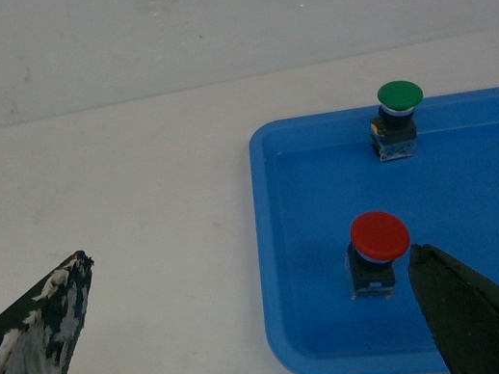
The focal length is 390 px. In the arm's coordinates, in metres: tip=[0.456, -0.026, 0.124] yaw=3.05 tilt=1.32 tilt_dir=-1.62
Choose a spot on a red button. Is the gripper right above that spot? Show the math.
Red button: pixel (380, 251)
Spot straight below the gripper: below the picture
Error right in the picture ≈ 0.072 m
Error up in the picture ≈ 0.086 m
Picture right, in the arm's axes = (cos(yaw), sin(yaw)) = (cos(3.05), sin(3.05)) = (-0.996, 0.091)
Picture up, in the arm's axes = (-sin(yaw), cos(yaw)) = (-0.091, -0.996)
Move = error right · picture right + error up · picture up = 0.072 · (-0.996, 0.091) + 0.086 · (-0.091, -0.996) = (-0.080, -0.079) m
New position = tip + move = (0.456, -0.026) + (-0.080, -0.079) = (0.376, -0.105) m
Length of the move = √((-0.080)² + (-0.079)²) = 0.112 m
Lined up (within 0.02 m)? 0.112 ≥ 0.02, so no
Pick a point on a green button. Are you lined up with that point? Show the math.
Green button: pixel (399, 117)
Spot straight below the gripper: below the picture
Error right in the picture ≈ 0.133 m
Error up in the picture ≈ 0.228 m
Picture right, in the arm's axes = (cos(yaw), sin(yaw)) = (cos(3.05), sin(3.05)) = (-0.996, 0.091)
Picture up, in the arm's axes = (-sin(yaw), cos(yaw)) = (-0.091, -0.996)
Move = error right · picture right + error up · picture up = 0.133 · (-0.996, 0.091) + 0.228 · (-0.091, -0.996) = (-0.153, -0.215) m
New position = tip + move = (0.456, -0.026) + (-0.153, -0.215) = (0.303, -0.241) m
Length of the move = √((-0.153)² + (-0.215)²) = 0.264 m
Lined up (within 0.02 m)? 0.264 ≥ 0.02, so no
